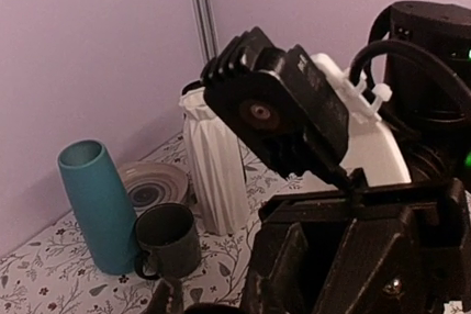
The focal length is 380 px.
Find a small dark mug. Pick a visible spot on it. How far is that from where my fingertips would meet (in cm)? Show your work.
Where the fingertips would meet: at (215, 293), depth ≈ 9.4 cm
Small dark mug: at (165, 230), depth ≈ 55.5 cm
Forward = object depth - fingertip depth = 55.5 - 9.4 = 46.1 cm
Right of the fingertips ≈ -7.6 cm
Down from the fingertips ≈ 14.3 cm
Total distance = √(forward² + right² + down²) = √(46.1² + (-7.6)² + 14.3²) = 48.9 cm
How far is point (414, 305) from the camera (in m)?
0.11
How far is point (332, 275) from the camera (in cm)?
11.3
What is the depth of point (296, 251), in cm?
14.1
